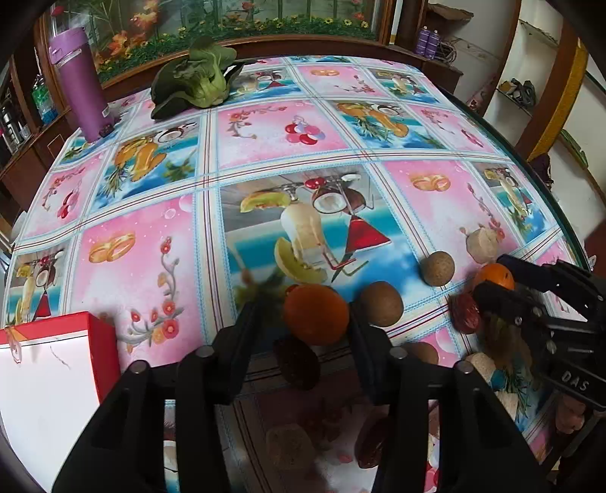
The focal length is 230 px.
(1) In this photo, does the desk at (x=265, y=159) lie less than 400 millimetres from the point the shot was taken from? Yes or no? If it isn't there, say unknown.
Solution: Yes.
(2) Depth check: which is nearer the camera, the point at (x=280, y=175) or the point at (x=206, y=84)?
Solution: The point at (x=280, y=175).
